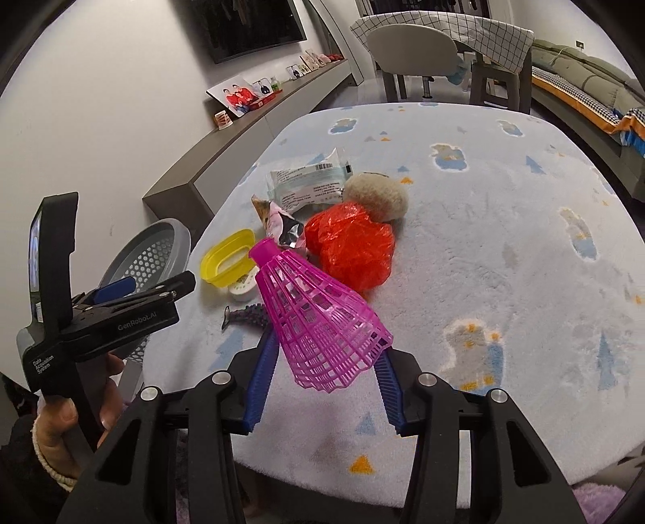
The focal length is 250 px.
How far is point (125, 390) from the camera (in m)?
0.654
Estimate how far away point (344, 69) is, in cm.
194.2
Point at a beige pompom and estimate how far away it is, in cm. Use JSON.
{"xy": [381, 195], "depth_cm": 20.1}
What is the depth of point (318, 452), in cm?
14.2
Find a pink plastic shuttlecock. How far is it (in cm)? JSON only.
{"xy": [332, 337], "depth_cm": 9.6}
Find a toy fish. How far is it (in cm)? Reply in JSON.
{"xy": [254, 315], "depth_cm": 21.0}
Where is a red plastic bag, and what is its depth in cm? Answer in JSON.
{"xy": [354, 248], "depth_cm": 14.7}
